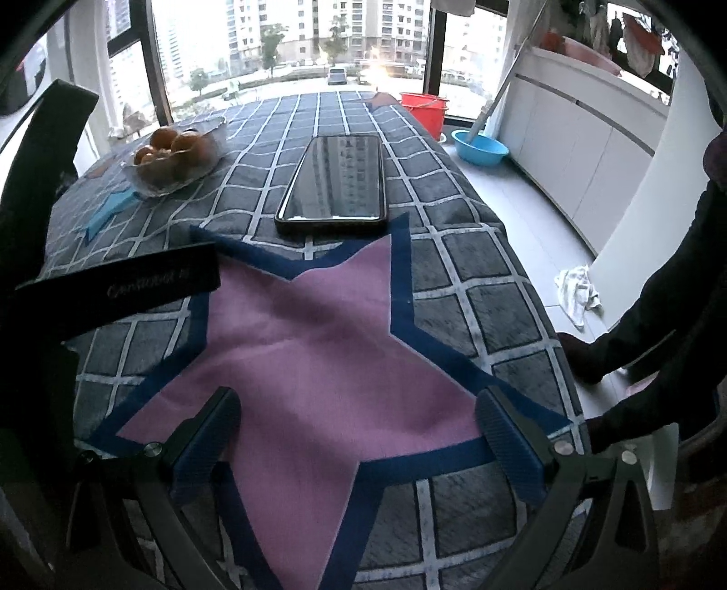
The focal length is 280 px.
**Question:** From the camera's point of view, is the spot at pixel (147, 430) more than 4.1 cm away? Yes or no?
**Answer:** yes

**Question:** distance from camera to the spot at pixel (483, 359)?
**Answer:** 11.7 cm

**Question:** Distance from camera: which is greater, the spot at pixel (472, 506) or the spot at pixel (343, 269)?
**Answer:** the spot at pixel (343, 269)

**Question:** Range to the spot at pixel (556, 279)?
**Answer:** 86.6 cm

**Question:** What depth would a depth sensor at the camera report for the spot at pixel (525, 105)?
**Answer:** 103.9 cm

**Question:** For this image, determine the depth of the spot at pixel (460, 259).
**Answer:** 15.1 cm

**Question:** what's the real distance the spot at pixel (460, 259) to the spot at pixel (147, 430)
**Answer:** 19.1 cm

